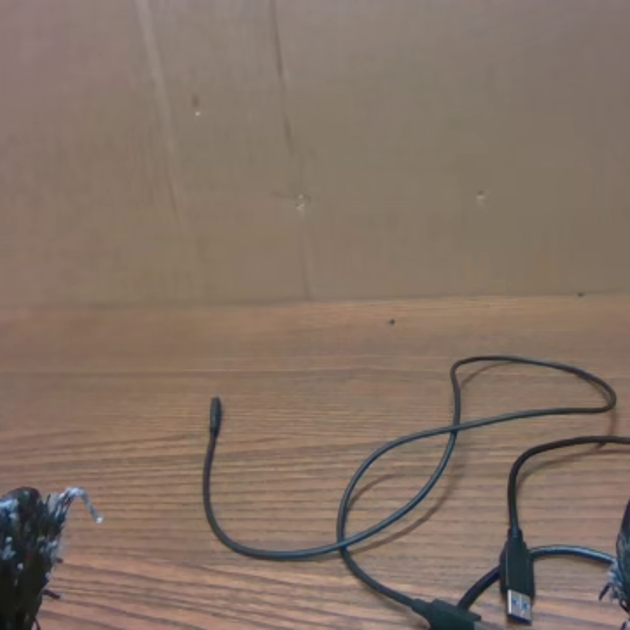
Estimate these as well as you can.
<question>By how much, and which way, is the small plug at (x=515, y=566) off to the side of the gripper?</question>
<answer>right 8.7 centimetres</answer>
<question>How far is the small plug at (x=515, y=566) in front of your fingers, counting only the direction they point?</question>
<answer>14.0 centimetres</answer>
